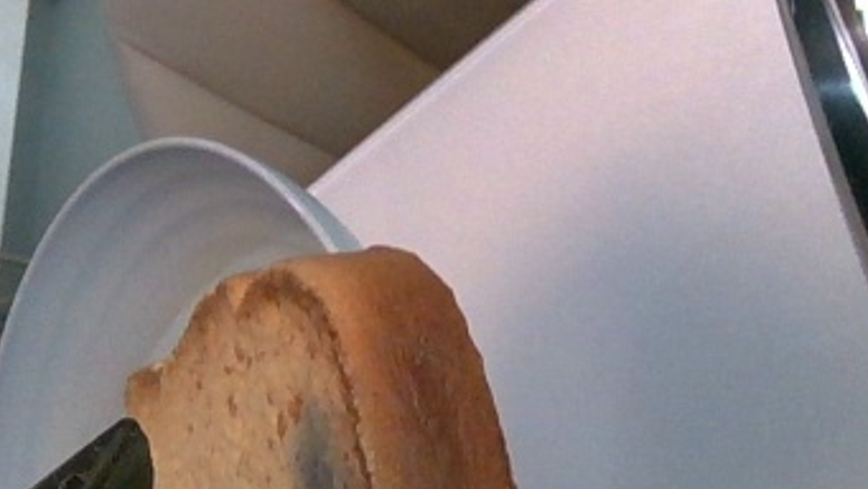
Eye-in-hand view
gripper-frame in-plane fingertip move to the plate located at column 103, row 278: left: 4.0 in, then down: 2.5 in
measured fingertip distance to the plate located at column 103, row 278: 7.1 in
